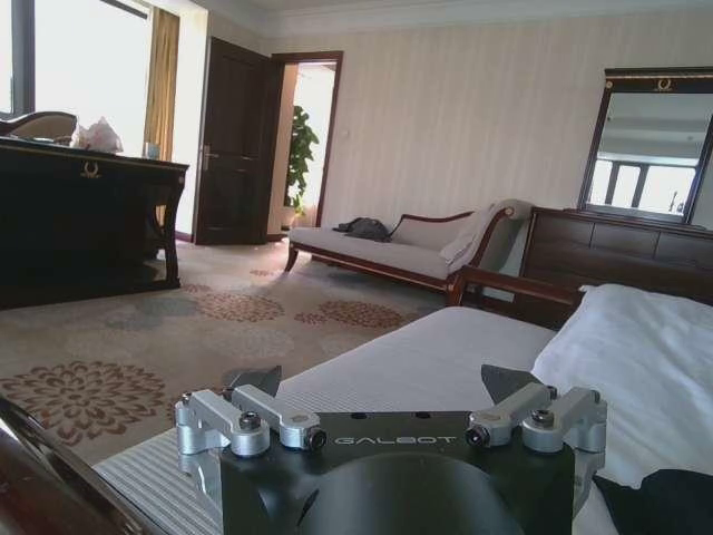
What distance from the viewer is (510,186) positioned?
139.95 inches

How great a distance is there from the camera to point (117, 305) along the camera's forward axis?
2434mm

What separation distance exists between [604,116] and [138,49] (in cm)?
441.0

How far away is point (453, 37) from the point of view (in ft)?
12.118

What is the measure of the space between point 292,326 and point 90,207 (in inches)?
55.99

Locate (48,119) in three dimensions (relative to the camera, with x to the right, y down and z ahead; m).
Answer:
(-2.429, -1.206, 3.410)

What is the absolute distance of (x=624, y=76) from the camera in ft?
9.837

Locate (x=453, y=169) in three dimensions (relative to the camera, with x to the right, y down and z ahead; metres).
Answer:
(0.819, -0.895, 3.789)

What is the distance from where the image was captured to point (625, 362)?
27.80 inches

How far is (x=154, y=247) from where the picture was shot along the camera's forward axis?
3.338 m

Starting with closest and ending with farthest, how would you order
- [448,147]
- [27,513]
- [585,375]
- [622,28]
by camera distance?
[27,513] → [585,375] → [622,28] → [448,147]

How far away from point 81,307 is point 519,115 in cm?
331.0

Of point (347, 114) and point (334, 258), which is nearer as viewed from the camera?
point (334, 258)

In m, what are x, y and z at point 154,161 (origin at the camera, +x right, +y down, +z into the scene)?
(-1.218, -0.672, 2.605)

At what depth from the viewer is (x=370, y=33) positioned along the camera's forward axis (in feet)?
13.438

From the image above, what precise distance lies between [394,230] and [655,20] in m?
2.392

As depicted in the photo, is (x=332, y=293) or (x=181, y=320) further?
(x=332, y=293)

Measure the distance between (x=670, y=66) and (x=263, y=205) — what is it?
381.1 centimetres

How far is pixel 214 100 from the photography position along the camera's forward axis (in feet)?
14.001

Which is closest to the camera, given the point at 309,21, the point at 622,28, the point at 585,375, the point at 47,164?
the point at 585,375

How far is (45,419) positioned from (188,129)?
11.910 feet

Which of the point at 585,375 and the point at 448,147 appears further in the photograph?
the point at 448,147

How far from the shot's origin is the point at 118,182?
8.011 ft
